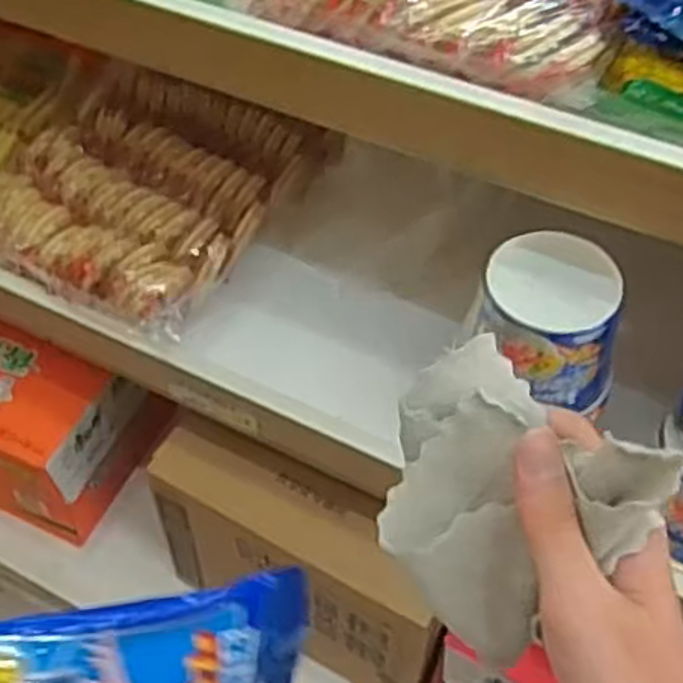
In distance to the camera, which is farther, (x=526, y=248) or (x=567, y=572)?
(x=526, y=248)

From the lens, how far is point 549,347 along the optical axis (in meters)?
0.74

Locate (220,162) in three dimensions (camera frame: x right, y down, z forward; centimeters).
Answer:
(-13.4, -19.3, 102.6)

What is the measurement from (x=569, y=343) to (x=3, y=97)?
77.6 cm

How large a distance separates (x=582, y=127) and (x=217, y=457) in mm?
529

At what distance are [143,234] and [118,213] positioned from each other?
0.04 m

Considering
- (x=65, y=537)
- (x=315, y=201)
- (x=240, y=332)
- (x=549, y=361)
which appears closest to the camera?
(x=549, y=361)

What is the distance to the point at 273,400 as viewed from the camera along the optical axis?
2.951 ft

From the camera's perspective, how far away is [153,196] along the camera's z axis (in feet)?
3.27

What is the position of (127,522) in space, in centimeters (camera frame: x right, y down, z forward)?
(-29.4, 24.8, 125.2)

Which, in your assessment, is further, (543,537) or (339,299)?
(339,299)

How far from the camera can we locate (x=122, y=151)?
1.03 meters

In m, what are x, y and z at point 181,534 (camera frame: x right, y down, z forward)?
(-0.190, 0.228, 1.086)

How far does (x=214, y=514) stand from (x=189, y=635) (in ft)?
2.07

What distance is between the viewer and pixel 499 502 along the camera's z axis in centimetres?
38.1

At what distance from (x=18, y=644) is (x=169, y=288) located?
1.921 feet

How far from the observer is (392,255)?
3.345ft

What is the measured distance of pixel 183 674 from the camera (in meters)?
0.39

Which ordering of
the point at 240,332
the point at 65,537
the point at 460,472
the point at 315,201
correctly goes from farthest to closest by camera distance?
1. the point at 65,537
2. the point at 315,201
3. the point at 240,332
4. the point at 460,472

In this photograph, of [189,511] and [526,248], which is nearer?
[526,248]

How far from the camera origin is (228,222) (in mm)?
981

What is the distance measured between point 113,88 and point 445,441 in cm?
86.6

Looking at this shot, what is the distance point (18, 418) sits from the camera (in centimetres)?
111.7
